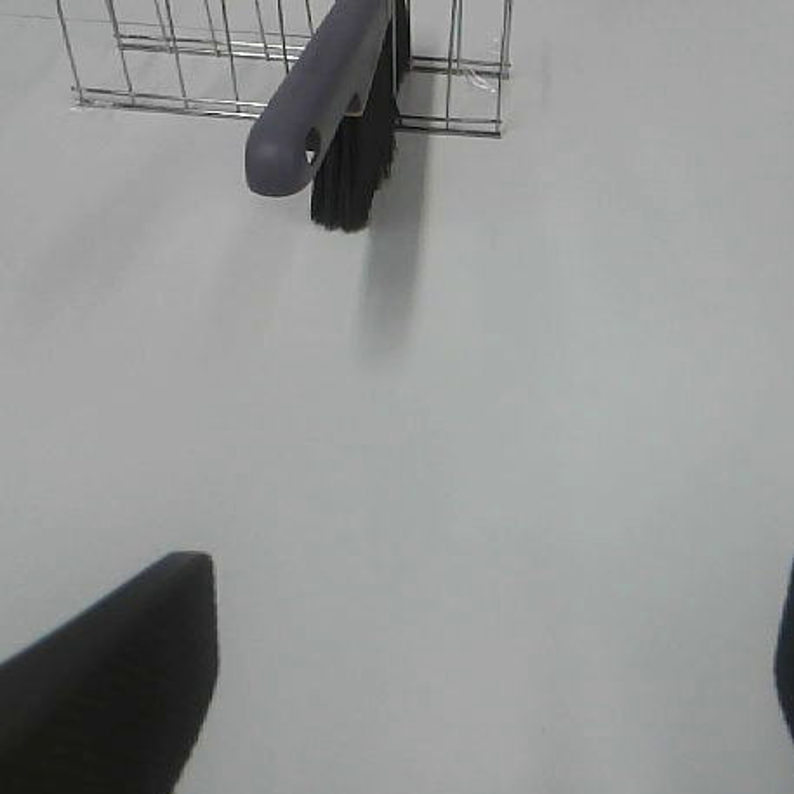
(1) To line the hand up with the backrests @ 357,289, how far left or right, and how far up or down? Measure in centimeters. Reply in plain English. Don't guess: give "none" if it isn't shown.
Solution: none
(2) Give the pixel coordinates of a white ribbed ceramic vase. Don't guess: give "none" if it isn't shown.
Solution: none
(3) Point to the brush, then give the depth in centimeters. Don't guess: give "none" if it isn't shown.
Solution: 330,105, 40.6 centimeters
